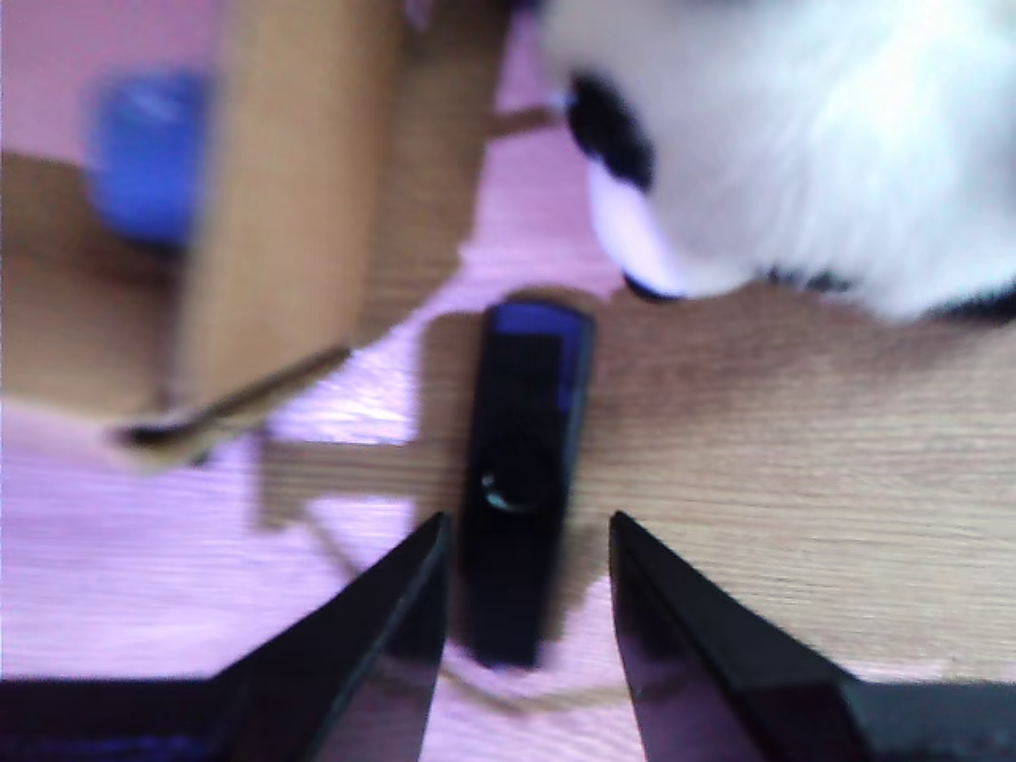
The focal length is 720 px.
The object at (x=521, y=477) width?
1.9 centimetres
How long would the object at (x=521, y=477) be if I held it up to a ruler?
7.2 centimetres
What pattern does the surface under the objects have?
Wood grain
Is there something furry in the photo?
Yes, a white and black one
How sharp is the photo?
Blurry overall
